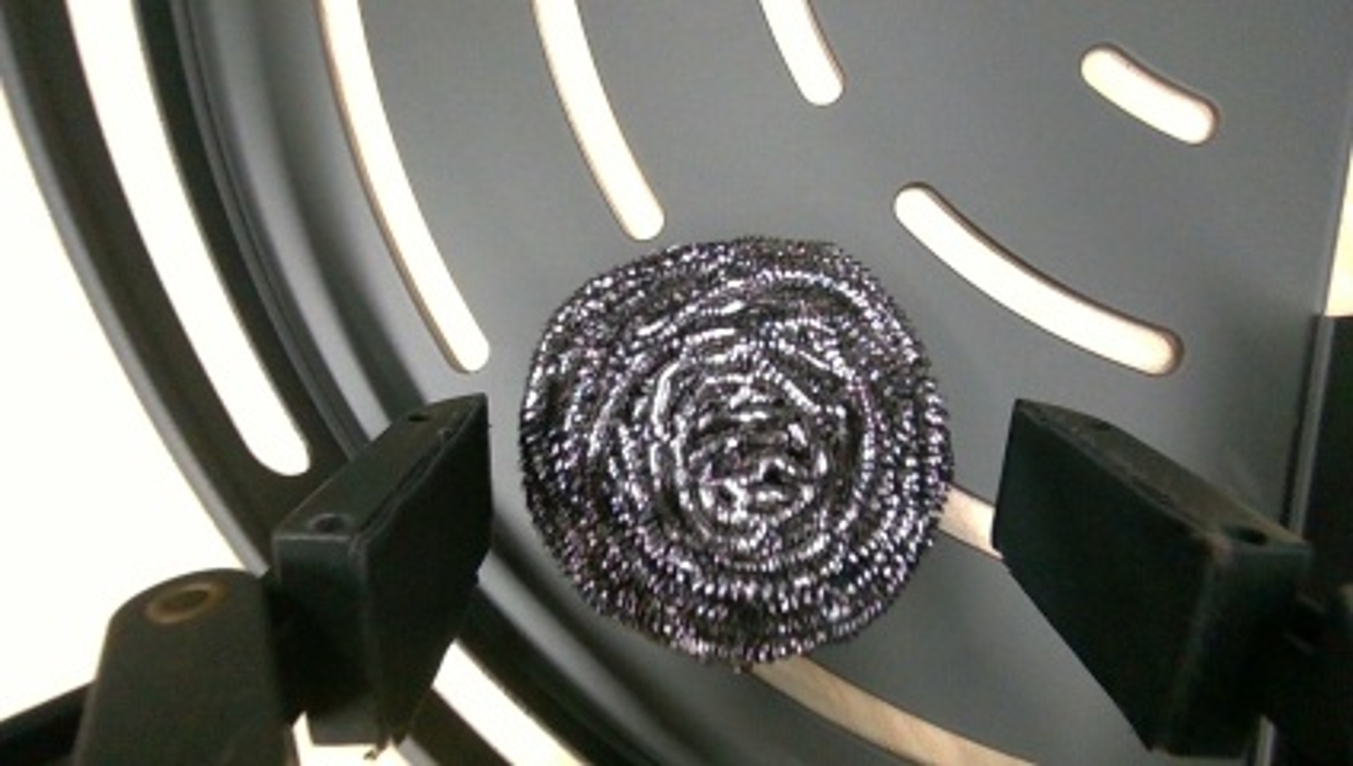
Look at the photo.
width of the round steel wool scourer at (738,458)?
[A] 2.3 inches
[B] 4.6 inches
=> [A]
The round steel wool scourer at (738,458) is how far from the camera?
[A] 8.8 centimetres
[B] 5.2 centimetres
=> [A]
